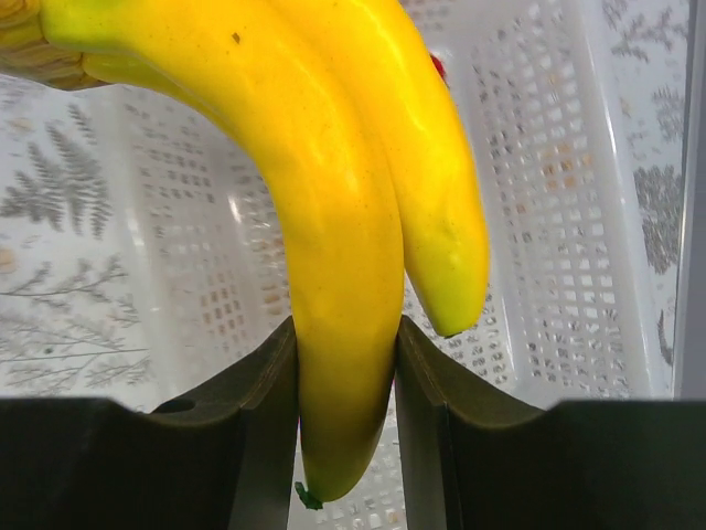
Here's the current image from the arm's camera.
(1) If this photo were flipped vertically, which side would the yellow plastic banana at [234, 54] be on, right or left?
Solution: left
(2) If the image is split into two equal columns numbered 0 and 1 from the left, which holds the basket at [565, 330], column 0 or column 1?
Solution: column 1
